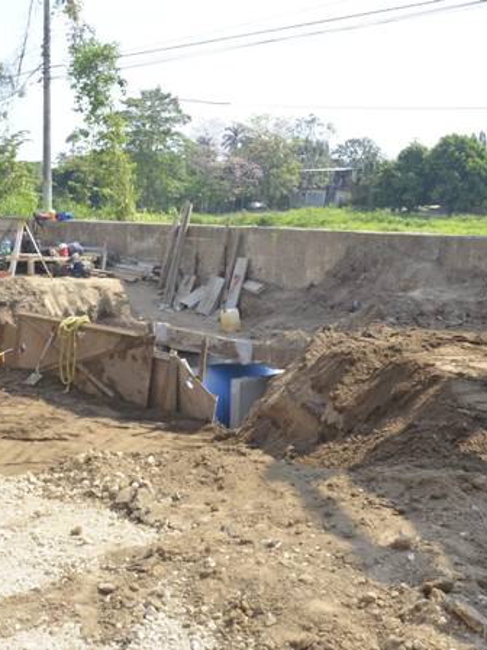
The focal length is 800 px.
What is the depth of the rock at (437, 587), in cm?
380.9
